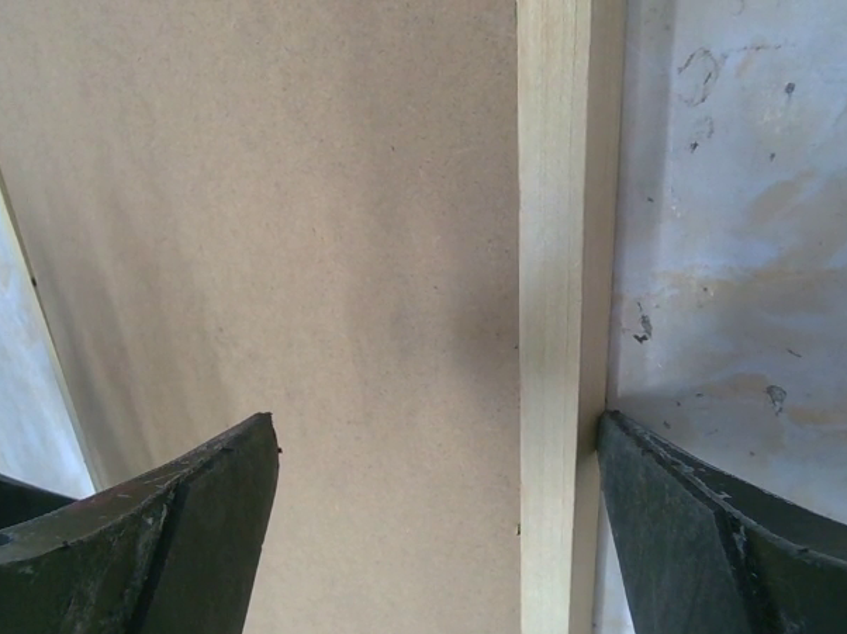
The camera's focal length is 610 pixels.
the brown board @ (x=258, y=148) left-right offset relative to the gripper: 2.3 inches to the left
